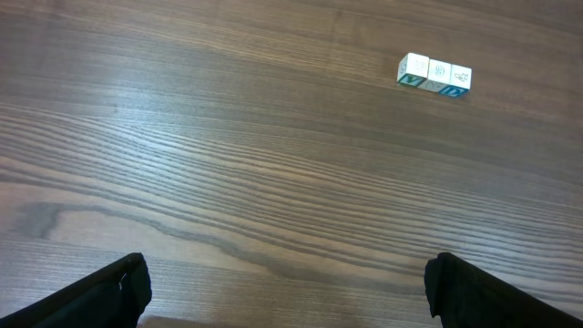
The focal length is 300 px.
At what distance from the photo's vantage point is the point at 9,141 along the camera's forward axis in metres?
0.357

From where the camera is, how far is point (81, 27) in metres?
0.388

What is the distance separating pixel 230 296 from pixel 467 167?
0.352 meters

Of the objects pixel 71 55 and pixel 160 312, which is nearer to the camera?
pixel 160 312

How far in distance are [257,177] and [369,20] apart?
27.8cm

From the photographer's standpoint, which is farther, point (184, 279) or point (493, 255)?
point (493, 255)

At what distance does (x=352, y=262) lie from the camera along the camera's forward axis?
0.367m

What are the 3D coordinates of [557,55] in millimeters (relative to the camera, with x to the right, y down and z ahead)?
(401, -167, 445)

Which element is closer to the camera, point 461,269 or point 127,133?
point 461,269

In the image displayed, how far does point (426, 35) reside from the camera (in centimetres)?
43.1

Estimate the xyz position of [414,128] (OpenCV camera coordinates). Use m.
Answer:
(0.166, -0.049, 0.404)

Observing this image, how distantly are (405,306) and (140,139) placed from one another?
0.391m

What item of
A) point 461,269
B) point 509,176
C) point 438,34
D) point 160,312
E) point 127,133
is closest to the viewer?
point 461,269

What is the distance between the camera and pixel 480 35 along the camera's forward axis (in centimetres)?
43.9

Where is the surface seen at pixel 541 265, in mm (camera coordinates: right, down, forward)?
(330, 134, 389)

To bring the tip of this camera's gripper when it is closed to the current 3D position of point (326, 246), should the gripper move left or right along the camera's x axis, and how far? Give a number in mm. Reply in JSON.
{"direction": "right", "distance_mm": 43}

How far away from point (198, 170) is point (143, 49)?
18.1 cm

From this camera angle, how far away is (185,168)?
0.369m

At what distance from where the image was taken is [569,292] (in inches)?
15.21

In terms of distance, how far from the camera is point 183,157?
0.371 m

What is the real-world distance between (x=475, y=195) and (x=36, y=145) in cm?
56.5

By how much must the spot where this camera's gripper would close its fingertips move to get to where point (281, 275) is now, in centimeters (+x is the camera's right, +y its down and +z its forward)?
(-1.2, 10.0, 26.2)

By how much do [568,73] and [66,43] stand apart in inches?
28.11

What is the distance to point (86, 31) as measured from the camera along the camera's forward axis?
38.7 cm

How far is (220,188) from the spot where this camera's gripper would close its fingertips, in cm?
28.7

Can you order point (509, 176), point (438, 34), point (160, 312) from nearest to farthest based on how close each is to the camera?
point (160, 312) → point (509, 176) → point (438, 34)

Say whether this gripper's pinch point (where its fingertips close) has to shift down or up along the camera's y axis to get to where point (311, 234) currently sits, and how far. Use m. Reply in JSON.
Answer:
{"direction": "down", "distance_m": 0.053}
